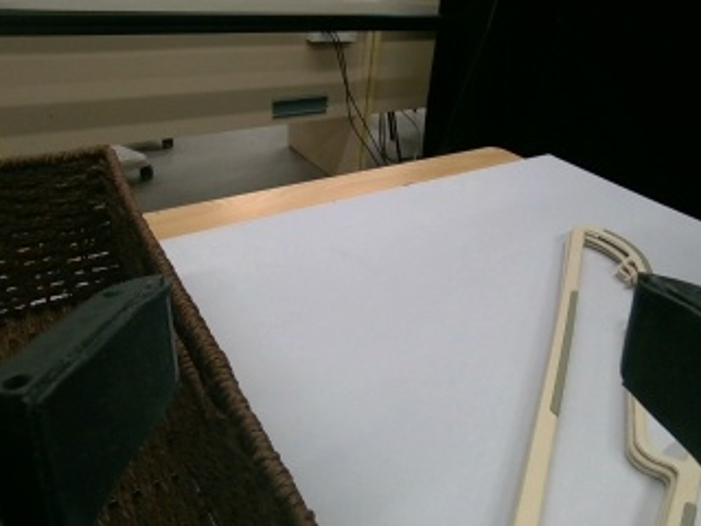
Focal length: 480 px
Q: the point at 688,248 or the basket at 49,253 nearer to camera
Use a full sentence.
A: Of the point at 688,248 and the basket at 49,253, the one in front from the camera's view is the basket at 49,253.
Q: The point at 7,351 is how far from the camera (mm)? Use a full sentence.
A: The camera sees the point at 7,351 at a depth of 307 mm.
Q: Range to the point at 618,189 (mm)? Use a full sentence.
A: The point at 618,189 is at a depth of 647 mm.
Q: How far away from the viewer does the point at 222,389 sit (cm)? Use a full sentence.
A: The point at 222,389 appears at a camera distance of 16 cm.
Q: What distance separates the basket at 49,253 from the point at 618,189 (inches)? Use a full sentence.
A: The segment joining the basket at 49,253 and the point at 618,189 has a length of 26 in.
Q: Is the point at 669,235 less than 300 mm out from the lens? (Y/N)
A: N
